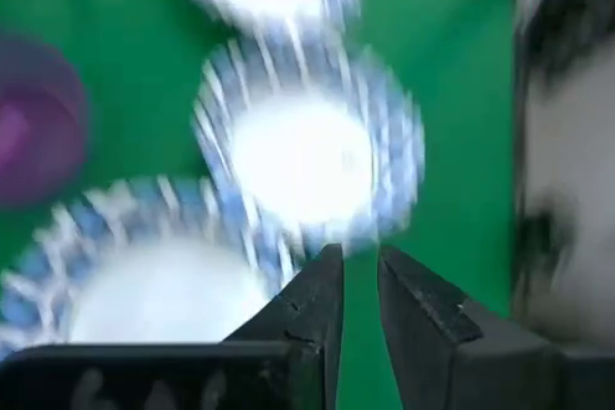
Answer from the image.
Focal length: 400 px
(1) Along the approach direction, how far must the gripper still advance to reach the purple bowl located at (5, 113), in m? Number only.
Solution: 0.182
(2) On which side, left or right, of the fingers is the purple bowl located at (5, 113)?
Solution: left
